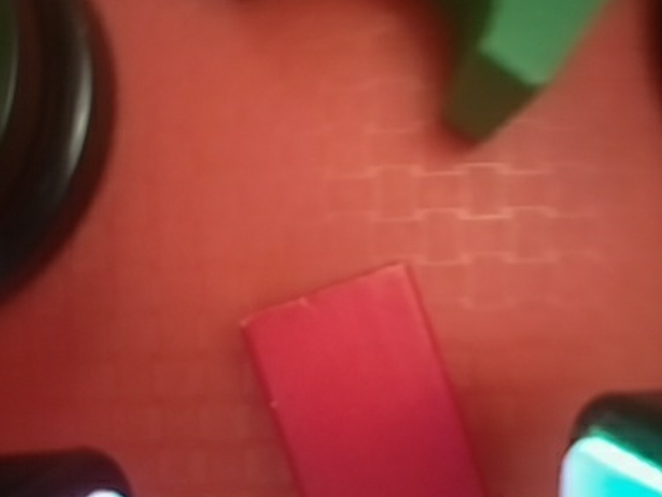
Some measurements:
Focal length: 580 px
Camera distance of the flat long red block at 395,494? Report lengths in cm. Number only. 9
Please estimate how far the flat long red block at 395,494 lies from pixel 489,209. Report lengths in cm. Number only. 5
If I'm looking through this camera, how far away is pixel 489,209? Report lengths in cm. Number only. 11
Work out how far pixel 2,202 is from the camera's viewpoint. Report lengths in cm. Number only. 9
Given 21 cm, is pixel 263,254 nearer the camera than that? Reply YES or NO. YES
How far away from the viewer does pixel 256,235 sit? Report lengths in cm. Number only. 10
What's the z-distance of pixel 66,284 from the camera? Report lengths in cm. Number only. 10
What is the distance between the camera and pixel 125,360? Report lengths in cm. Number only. 10
